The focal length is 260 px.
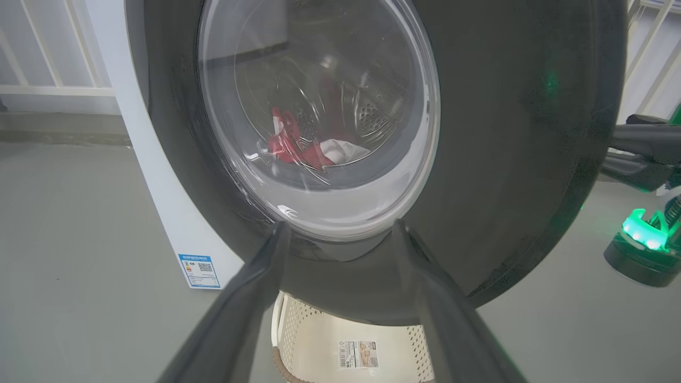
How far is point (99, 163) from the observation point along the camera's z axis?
3.566ft

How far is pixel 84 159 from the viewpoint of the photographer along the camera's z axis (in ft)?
3.62

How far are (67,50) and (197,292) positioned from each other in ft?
3.71

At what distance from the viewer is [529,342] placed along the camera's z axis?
0.55 metres

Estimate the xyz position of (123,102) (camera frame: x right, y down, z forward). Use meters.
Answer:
(-0.311, -0.122, 0.356)

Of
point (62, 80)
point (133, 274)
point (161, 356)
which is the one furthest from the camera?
point (62, 80)

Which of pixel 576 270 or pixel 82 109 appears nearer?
pixel 576 270

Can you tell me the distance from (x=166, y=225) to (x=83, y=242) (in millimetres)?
485

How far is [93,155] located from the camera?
44.29 inches

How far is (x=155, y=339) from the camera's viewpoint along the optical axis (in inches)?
20.36

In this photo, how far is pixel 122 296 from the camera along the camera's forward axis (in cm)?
59.0

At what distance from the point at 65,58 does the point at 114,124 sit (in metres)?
0.32

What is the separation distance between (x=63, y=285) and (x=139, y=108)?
1.921 feet

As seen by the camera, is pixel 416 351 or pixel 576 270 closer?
pixel 416 351

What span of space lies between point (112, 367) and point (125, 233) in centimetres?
42.0

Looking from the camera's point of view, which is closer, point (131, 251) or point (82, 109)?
point (131, 251)

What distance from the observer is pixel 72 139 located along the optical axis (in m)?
1.14

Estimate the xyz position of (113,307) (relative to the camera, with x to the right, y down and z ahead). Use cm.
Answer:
(-51.9, 27.4, 56.6)

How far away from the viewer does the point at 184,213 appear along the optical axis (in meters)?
0.47

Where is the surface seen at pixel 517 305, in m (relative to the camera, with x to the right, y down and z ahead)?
(0.440, 0.293, 0.633)

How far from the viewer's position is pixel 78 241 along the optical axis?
2.373 ft

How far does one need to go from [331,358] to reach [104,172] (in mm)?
1177

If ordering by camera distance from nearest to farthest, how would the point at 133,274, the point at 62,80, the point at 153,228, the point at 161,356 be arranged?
the point at 161,356, the point at 133,274, the point at 153,228, the point at 62,80
